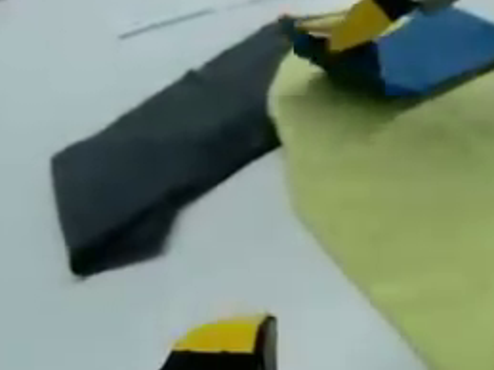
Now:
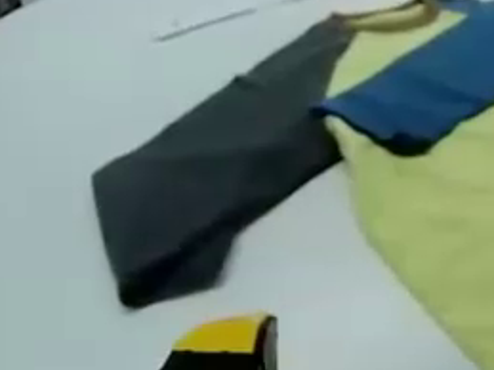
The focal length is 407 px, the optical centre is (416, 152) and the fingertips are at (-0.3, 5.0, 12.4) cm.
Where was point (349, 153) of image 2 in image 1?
[288, 140]
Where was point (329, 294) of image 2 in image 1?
[263, 266]
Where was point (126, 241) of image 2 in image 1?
[79, 216]
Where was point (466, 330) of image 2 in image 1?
[398, 310]
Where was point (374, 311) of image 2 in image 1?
[310, 287]
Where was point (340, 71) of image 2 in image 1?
[285, 68]
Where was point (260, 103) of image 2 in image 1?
[209, 96]
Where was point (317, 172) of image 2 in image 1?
[256, 156]
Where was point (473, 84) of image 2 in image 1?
[414, 81]
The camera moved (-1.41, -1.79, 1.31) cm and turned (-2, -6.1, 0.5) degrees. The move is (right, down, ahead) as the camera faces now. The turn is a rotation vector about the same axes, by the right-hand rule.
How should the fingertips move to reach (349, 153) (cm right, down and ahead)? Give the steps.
In image 1: (288, 140)
Lens distortion: small
Corrected for the turn = (288, 140) rotated by (2, 6.1, -0.5) degrees = (334, 127)
Parallax in y = 127 - 153 = -26 px
Pixels from centre = 127 - 152 = -25 px
Depth = (focal length * move down - pixels from centre * move ahead) / parallax = (407 * (-1.79) - (-25) * 1.31) / (-26) = (-728.53 - (-32.75)) / (-26) = -695.78 / (-26) = 26.8 cm
Right of the camera = (x - centre x) * depth / focal length = (349 - 416) * 26.8 / 407 = -4.4 cm
Down from the camera = (y - centre y) * depth / focal length = (153 - 152) * 26.8 / 407 = 0.1 cm
Offset = (right, down, depth) - fingertips = (-4.4, 0.1, 26.8) - (-0.3, 5.0, 12.4) = (-4.1, -4.9, 14.4) cm
If I closed now, would that point be between the fingertips? no
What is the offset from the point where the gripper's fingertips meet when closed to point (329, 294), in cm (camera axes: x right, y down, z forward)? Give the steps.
In image 1: (263, 266)
Lens distortion: noticeable, but triangulation still works here
Corrected for the turn = (263, 266) rotated by (2, 6.1, -0.5) degrees = (313, 248)
Parallax in y = 248 - 294 = -46 px
Pixels from centre = 248 - 152 = 96 px
Depth = (focal length * move down - pixels from centre * move ahead) / parallax = (407 * (-1.79) - 96 * 1.31) / (-46) = (-728.53 - 125.76) / (-46) = -854.29 / (-46) = 18.6 cm
Right of the camera ~ -4.3 cm
Down from the camera ~ 6.9 cm
Offset = (right, down, depth) - fingertips = (-4.3, 6.9, 18.6) - (-0.3, 5.0, 12.4) = (-4.0, 1.9, 6.2) cm
If I closed now, would that point be between the fingertips? no
